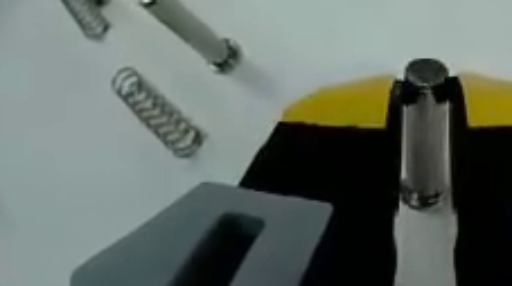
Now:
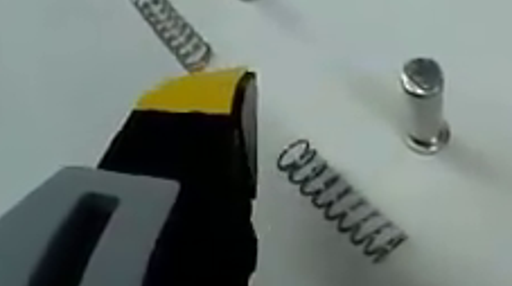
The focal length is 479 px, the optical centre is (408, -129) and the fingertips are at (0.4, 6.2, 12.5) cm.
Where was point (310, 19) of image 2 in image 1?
[290, 74]
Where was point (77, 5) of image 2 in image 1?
[67, 104]
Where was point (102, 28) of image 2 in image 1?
[93, 123]
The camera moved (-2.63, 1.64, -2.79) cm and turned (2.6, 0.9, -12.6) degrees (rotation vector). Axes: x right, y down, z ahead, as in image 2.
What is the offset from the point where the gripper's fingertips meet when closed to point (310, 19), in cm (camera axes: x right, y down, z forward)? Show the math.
Match in image 1: (290, 74)
Lens distortion: too large to triangulate
Estimated depth: about 19.8 cm
Right of the camera: about -4.3 cm
Down from the camera: about 6.5 cm
Offset = (right, down, depth) - fingertips = (-4.3, 6.5, 19.8) - (0.4, 6.2, 12.5) = (-4.7, 0.3, 7.3) cm
Is that point where the fingertips would close? no
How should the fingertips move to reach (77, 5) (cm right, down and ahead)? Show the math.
Match in image 1: (67, 104)
Lens distortion: too large to triangulate
Estimated depth: about 19.9 cm
Right of the camera: about -17.3 cm
Down from the camera: about 7.1 cm
Offset = (right, down, depth) - fingertips = (-17.3, 7.1, 19.9) - (0.4, 6.2, 12.5) = (-17.7, 0.9, 7.4) cm
Is that point where the fingertips would close? no
